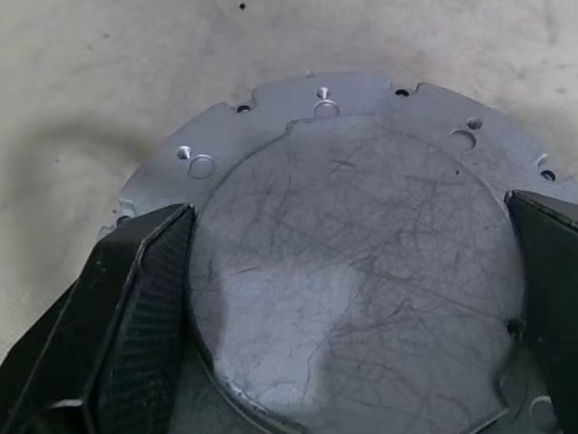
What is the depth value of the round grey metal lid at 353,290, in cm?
The depth is 9.5 centimeters.
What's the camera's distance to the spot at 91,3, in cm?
The depth is 16.2 centimeters.
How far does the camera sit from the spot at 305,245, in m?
The camera is 0.099 meters from the spot at 305,245.
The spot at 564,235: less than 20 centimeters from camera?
Yes.
